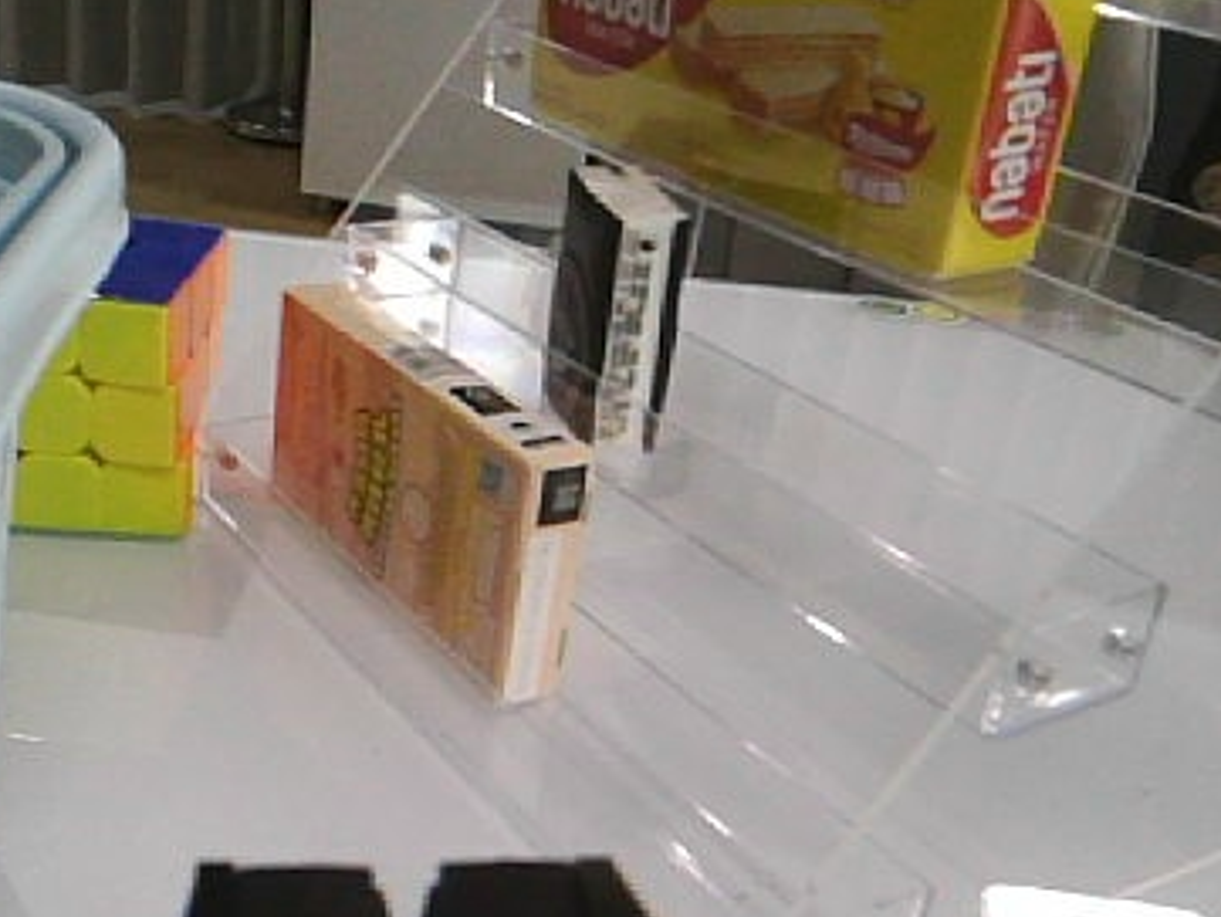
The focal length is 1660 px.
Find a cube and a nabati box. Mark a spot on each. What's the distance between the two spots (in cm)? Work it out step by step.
Cube: at (116, 373), depth ~ 55.5 cm
Nabati box: at (810, 35), depth ~ 46.9 cm
Offset in the image plane ~ 22.5 cm
Depth offset = 55.5 - 46.9 = 8.6 cm
Distance = sqrt(offset in the image plane**2 + depth offset**2) = sqrt(22.5**2 + 8.6**2) = 24.1 cm
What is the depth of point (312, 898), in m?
0.105
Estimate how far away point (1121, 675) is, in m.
0.400
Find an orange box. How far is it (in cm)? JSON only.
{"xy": [421, 472], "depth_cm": 51.9}
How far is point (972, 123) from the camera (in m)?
0.432
